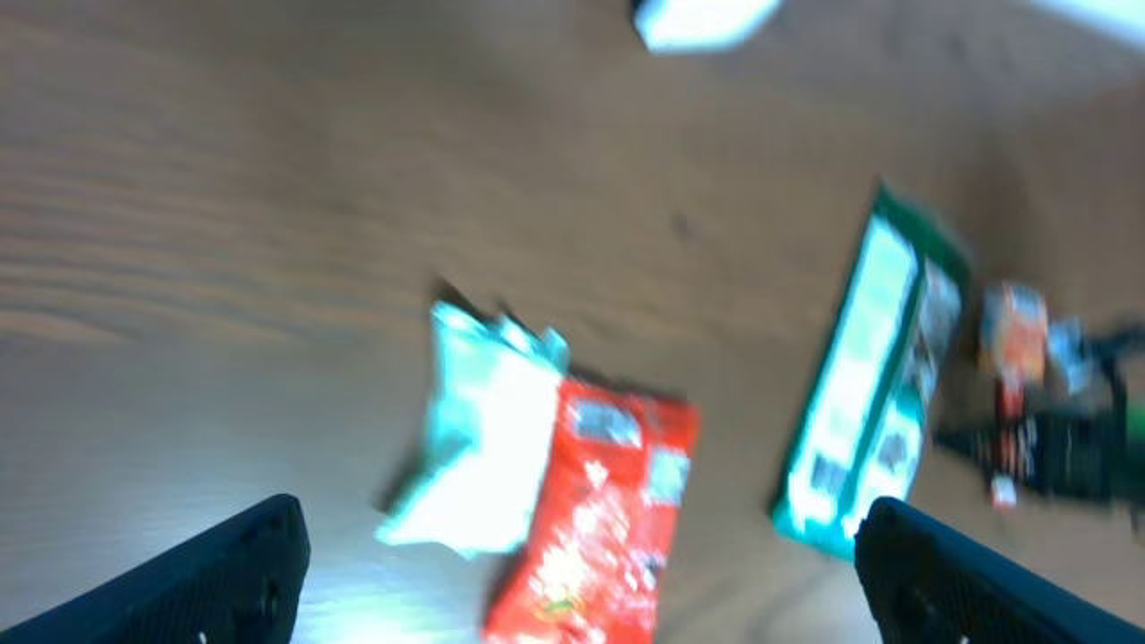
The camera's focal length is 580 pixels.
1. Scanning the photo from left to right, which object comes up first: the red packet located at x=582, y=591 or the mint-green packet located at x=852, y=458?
the red packet
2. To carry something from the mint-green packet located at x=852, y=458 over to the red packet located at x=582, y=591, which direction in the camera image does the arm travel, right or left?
left
